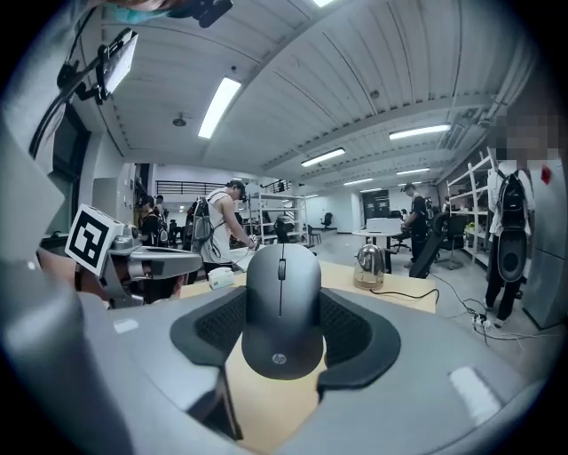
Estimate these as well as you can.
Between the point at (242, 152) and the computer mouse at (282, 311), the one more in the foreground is the computer mouse at (282, 311).
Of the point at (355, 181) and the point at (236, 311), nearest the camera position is the point at (236, 311).
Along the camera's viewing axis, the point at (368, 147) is 10 feet out.
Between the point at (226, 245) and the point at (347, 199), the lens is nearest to the point at (226, 245).
